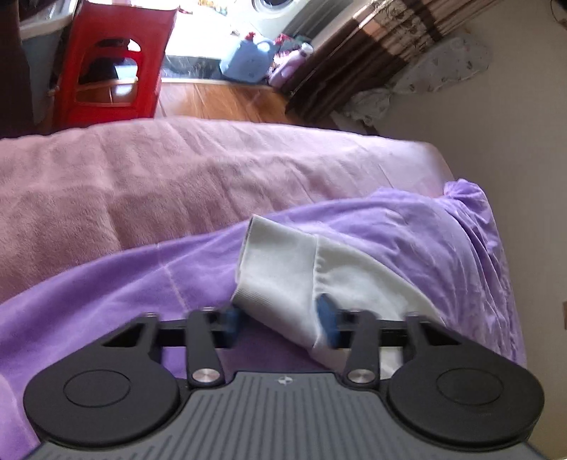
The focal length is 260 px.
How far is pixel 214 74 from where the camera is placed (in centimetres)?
106.4

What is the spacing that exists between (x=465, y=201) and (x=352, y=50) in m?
0.920

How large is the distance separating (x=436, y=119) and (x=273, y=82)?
1.125 metres

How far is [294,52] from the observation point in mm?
1190

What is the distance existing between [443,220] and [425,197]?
0.047m

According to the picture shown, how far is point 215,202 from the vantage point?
26.2cm

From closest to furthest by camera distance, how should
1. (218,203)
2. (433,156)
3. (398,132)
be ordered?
1. (218,203)
2. (433,156)
3. (398,132)

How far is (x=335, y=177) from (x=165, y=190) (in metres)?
0.265

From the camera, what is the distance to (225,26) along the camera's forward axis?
4.362 feet

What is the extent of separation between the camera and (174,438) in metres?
0.038

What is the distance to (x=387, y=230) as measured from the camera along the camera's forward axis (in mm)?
270

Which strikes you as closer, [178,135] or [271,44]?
[178,135]

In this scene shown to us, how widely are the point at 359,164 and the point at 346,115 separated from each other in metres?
1.249

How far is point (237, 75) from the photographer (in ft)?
3.635

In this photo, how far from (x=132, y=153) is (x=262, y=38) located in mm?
1213

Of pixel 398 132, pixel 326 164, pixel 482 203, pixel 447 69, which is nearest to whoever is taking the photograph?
pixel 326 164

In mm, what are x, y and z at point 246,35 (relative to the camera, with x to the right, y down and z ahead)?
(-175, -964, 981)

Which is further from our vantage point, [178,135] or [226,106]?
[226,106]

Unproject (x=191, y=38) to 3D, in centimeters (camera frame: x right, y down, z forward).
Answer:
(-53.6, -117.4, 115.8)

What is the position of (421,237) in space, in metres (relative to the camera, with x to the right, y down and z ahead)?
(0.173, 0.001, 0.297)

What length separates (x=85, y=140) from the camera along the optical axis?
0.209 meters

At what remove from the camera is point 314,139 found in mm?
434
